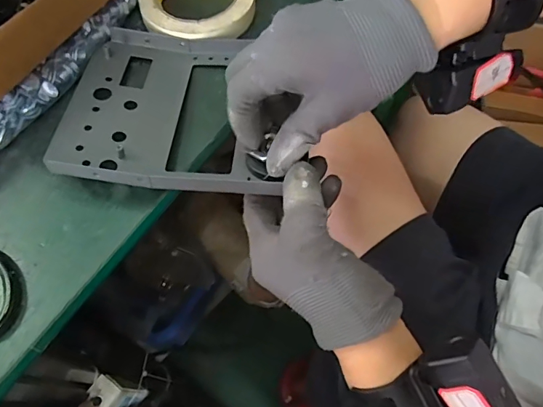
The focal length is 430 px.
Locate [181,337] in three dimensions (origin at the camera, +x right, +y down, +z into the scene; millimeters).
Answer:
(-189, 279, 899)

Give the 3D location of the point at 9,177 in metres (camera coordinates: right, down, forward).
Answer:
(-0.204, -0.020, 0.321)

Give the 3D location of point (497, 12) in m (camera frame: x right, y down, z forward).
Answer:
(0.129, -0.110, 0.257)

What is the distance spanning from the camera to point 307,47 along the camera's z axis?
236mm

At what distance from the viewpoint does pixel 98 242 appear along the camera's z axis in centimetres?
31.1

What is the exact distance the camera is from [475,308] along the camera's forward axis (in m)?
0.381

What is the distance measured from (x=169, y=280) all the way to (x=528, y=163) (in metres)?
0.545

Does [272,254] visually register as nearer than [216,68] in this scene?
Yes

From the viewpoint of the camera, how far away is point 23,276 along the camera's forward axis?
291mm

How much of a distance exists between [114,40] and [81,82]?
5.6 centimetres

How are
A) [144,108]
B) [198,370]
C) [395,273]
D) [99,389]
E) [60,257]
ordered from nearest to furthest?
[60,257] < [144,108] < [395,273] < [99,389] < [198,370]

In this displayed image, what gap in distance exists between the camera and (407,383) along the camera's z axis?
0.907 ft

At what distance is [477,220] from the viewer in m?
0.490

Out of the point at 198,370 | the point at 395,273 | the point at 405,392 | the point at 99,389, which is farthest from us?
the point at 198,370

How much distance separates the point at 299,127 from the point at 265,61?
46 mm

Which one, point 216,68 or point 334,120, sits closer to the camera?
point 334,120

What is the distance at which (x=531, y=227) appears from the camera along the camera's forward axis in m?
0.443

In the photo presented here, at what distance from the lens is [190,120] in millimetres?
351

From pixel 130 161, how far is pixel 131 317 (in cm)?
48.2

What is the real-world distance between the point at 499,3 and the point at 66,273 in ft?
1.055

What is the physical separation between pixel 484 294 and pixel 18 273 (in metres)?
0.376

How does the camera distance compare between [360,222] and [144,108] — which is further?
[360,222]

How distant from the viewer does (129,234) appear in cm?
31.5
